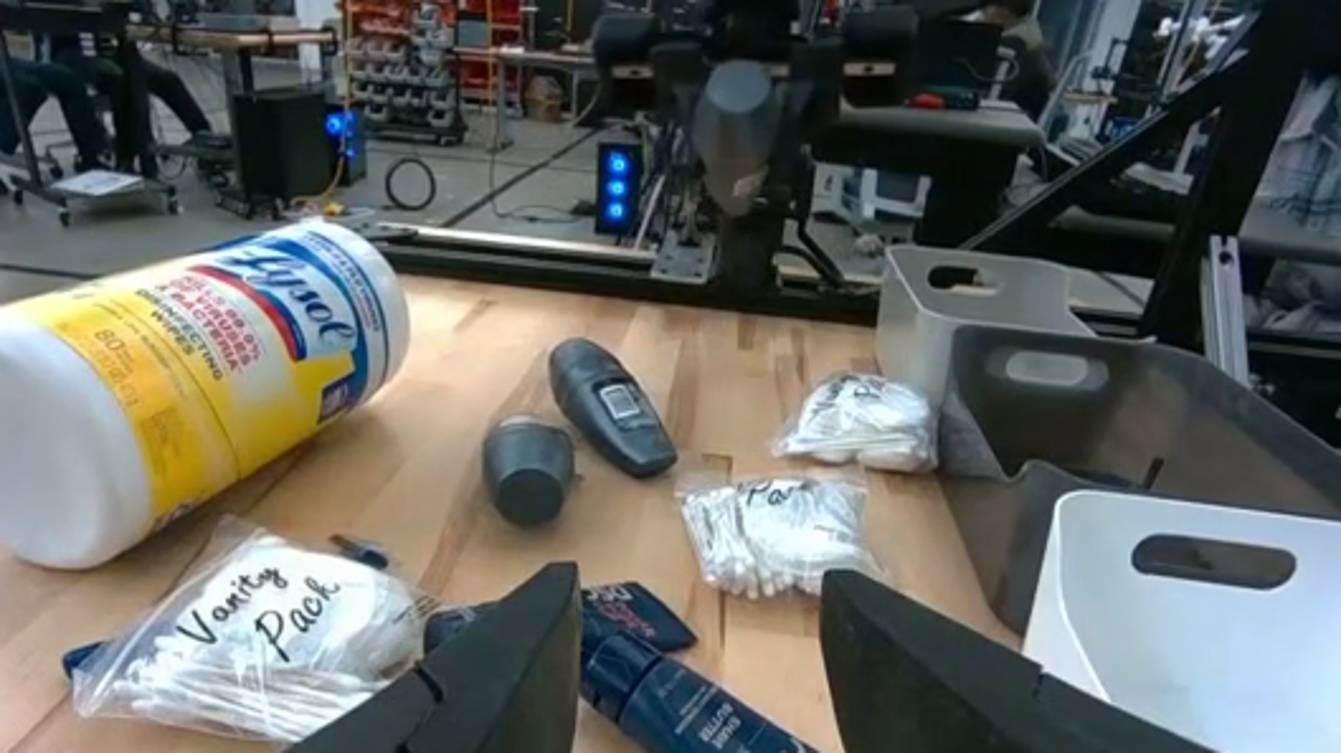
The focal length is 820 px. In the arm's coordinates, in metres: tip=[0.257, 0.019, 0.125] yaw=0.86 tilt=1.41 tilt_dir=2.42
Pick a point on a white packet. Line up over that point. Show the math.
White packet: pixel (247, 630)
Spot straight below the gripper: below the image
Gap right in the image ~ -0.128 m
Gap up in the image ~ 0.123 m
Image right, in the arm's axes = (cos(yaw), sin(yaw)) = (cos(0.86), sin(0.86)) = (0.652, 0.758)
Image up, in the arm's axes = (-sin(yaw), cos(yaw)) = (-0.758, 0.652)
Move = gap right * image right + gap up * image up = -0.128 * (0.652, 0.758) + 0.123 * (-0.758, 0.652) = (-0.177, -0.017) m
Target = tip + move = (0.257, 0.019) + (-0.177, -0.017) = (0.080, 0.002) m
Distance to move = sqrt((-0.177)**2 + (-0.017)**2) = 0.178 m
Lined up before moving (within 0.02 m)? 0.178 >= 0.02, so no
